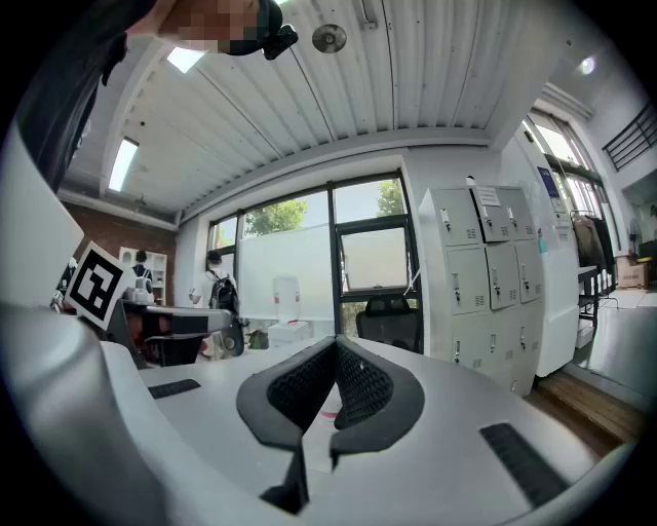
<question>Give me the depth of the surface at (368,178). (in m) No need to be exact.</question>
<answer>1.84 meters</answer>
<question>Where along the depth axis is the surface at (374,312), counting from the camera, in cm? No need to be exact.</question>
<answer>118 centimeters</answer>
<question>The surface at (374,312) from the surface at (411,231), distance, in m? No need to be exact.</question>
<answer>0.98 meters</answer>
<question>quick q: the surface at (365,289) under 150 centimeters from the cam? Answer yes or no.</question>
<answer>No</answer>
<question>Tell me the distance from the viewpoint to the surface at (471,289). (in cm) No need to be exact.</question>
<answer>79 centimeters</answer>
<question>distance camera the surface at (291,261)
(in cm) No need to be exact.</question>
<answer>201 centimeters</answer>
